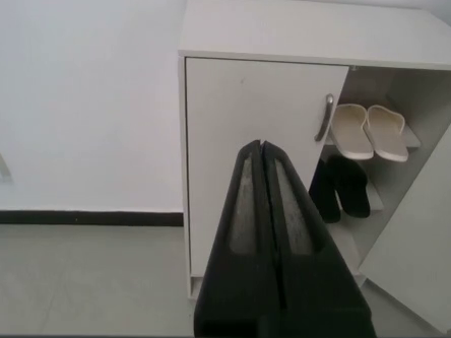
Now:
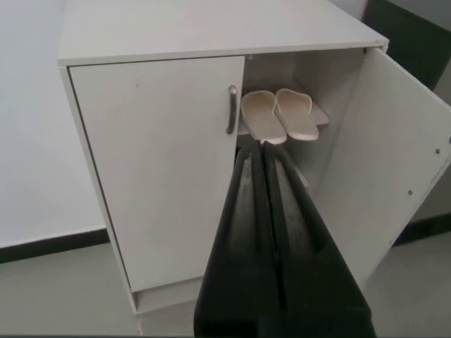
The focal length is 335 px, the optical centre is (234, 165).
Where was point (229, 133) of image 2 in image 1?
[317, 141]
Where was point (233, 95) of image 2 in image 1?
[329, 104]
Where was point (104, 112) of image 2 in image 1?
[207, 102]
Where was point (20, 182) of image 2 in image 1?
[113, 156]
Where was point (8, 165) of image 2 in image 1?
[106, 140]
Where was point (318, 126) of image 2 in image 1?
[408, 148]
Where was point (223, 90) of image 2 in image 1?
[321, 98]
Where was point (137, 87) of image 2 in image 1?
[241, 84]
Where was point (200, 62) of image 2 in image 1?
[305, 67]
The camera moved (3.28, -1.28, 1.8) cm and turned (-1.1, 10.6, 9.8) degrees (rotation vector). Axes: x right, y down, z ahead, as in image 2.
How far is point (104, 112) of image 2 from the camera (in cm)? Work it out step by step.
In image 1: (207, 102)
Lens distortion: small
Without the rotation = (207, 102) rotated by (1.1, -10.6, -9.8) degrees = (132, 104)
Shift in x = 132 − 104 = 28 px
Pixels from centre = 132 − 234 = -102 px
Depth = (focal length × move right − pixels from centre × move ahead) / shift = (335 × 3.28 − (-102) × 1.8) / 28 = (1098.8 − (-183.6)) / 28 = 1282.4 / 28 = 45.8 cm
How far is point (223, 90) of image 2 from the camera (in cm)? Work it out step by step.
In image 1: (321, 98)
Lens distortion: small
Without the rotation = (321, 98) rotated by (1.1, -10.6, -9.8) degrees = (245, 85)
Shift in x = 245 − 223 = 22 px
Pixels from centre = 245 − 234 = 11 px
Depth = (focal length × move right − pixels from centre × move ahead) / shift = (335 × 3.28 − 11 × 1.8) / 22 = (1098.8 − 19.8) / 22 = 1079 / 22 = 49.0 cm
